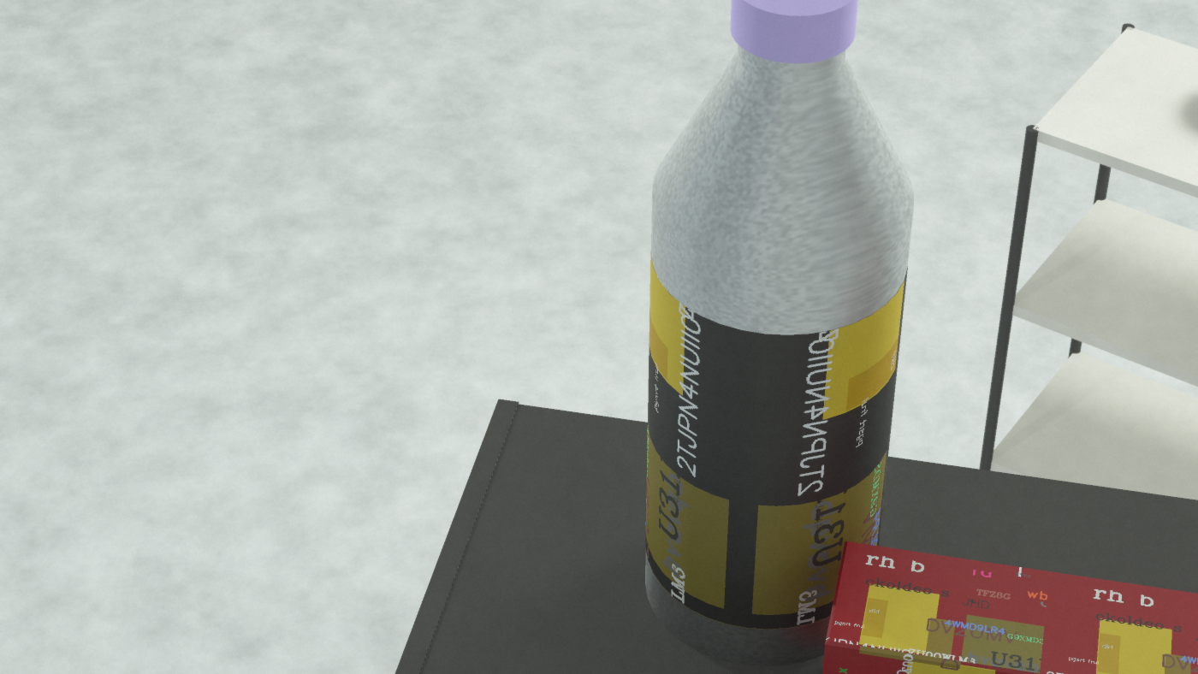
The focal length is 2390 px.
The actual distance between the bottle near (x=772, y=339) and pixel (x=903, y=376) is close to 229.6 centimeters.
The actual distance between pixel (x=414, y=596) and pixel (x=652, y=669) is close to 193.7 centimeters.
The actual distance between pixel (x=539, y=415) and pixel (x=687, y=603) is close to 10.8 centimeters.
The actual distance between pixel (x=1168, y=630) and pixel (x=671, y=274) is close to 15.7 centimeters.
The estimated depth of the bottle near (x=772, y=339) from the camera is 59.1 centimeters.
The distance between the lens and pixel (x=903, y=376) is 286.4 centimeters.
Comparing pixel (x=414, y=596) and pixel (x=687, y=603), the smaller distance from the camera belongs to pixel (x=687, y=603).
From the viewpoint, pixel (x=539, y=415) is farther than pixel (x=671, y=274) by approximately 14.9 centimeters.
